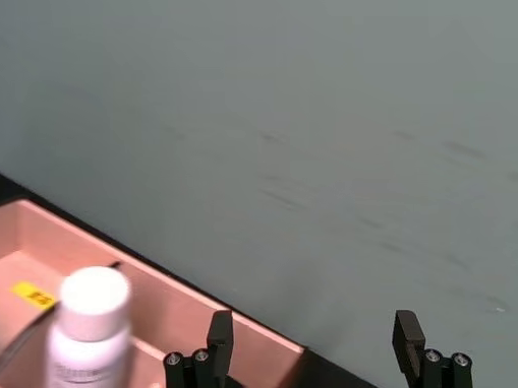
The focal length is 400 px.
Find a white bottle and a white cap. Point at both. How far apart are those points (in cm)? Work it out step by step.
White bottle: at (89, 339), depth: about 21.5 cm
White cap: at (96, 294), depth: about 21.4 cm
Gap across the image: about 2.6 cm
Depth gap = 21.5 - 21.4 = 0.1 cm
Straight-line distance = sqrt(gap across the image^2 + depth gap^2) = sqrt(2.6^2 + 0.1^2) = 2.6 cm
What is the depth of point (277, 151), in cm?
42.2
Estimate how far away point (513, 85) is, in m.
0.324
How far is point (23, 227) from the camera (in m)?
0.348
